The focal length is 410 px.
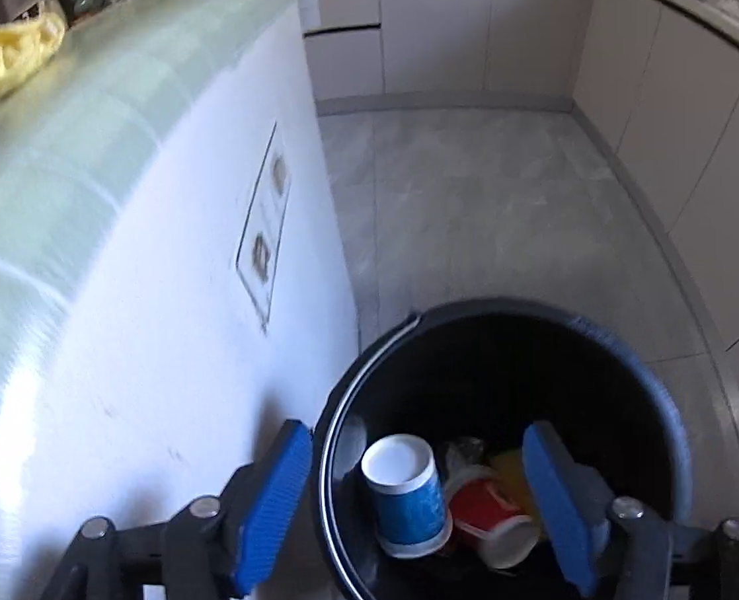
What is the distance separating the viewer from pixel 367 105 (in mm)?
1599

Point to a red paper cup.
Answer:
(490, 516)

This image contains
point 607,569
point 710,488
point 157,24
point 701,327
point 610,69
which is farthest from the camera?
point 610,69

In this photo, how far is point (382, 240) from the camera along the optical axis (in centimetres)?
118.2

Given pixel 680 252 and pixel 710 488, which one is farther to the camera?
pixel 680 252

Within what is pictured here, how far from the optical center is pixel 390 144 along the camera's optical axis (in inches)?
57.62

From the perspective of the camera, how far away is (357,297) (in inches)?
42.15

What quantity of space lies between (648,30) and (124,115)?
1.439 metres

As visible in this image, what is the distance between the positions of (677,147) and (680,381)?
68.5cm

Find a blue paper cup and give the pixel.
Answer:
[408, 499]

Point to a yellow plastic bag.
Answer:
[18,50]

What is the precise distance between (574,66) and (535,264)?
40.08 inches

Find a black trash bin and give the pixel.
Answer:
(656,404)

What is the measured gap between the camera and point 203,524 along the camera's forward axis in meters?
0.070

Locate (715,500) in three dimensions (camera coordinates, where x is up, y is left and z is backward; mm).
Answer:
(-483, -835, -617)

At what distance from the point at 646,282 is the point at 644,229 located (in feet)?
0.787

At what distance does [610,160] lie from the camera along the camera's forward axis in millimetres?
1281

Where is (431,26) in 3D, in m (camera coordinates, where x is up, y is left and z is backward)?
(1.059, -0.208, -1.280)

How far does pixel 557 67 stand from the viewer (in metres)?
1.371

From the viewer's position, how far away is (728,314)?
2.447 feet

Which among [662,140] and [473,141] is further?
[473,141]
